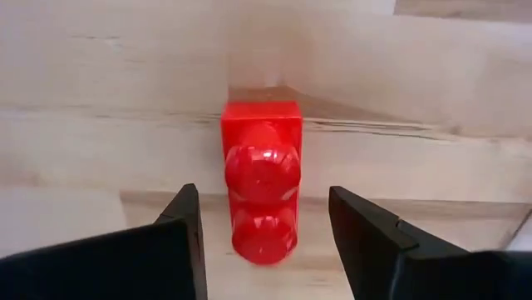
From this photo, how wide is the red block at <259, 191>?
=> 1.1 in.
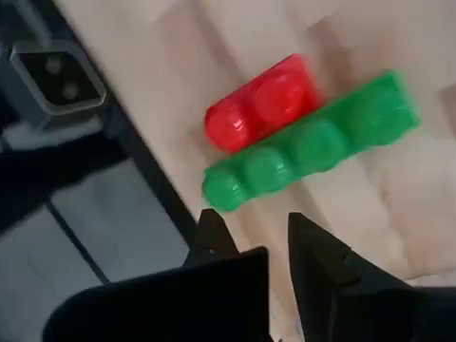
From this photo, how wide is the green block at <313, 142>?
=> 1.1 in.
